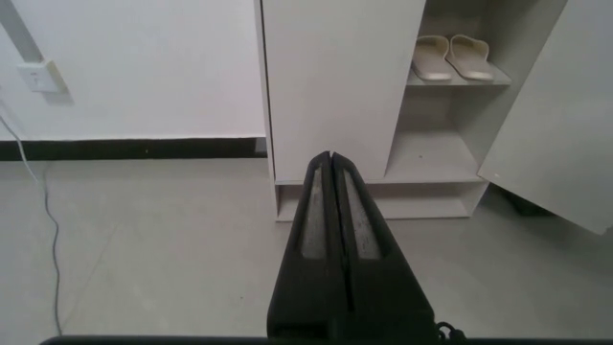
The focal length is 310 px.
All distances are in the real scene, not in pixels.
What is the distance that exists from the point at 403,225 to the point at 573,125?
42.9cm

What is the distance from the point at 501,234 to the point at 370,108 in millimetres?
550

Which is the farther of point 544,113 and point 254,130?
point 254,130

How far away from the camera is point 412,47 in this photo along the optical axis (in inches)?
21.12

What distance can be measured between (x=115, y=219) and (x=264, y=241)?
1.389 feet

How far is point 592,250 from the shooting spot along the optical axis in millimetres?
820

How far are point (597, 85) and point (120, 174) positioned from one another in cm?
118.9

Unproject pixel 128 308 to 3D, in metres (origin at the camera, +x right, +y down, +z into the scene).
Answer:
(-0.390, 0.290, 0.689)

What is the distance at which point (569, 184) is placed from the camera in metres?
0.642

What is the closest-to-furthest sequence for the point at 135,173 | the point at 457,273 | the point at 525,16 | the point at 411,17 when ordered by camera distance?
the point at 411,17 < the point at 525,16 < the point at 457,273 < the point at 135,173

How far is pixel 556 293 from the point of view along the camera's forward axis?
73.6 centimetres

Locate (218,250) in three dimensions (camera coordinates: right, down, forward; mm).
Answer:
(-220, 188, 796)

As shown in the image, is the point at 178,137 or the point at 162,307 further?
the point at 178,137

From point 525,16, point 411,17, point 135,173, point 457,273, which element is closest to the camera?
point 411,17

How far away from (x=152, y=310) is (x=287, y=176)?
0.418 m

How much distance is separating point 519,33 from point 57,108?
1.198 m

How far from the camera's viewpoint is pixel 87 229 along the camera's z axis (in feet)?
2.752

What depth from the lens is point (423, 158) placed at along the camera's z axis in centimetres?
82.9

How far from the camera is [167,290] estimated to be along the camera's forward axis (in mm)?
718

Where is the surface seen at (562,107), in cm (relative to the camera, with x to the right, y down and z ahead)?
(48.3, -12.9, 58.8)

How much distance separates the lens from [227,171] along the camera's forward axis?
1.007 m

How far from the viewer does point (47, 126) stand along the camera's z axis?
955mm
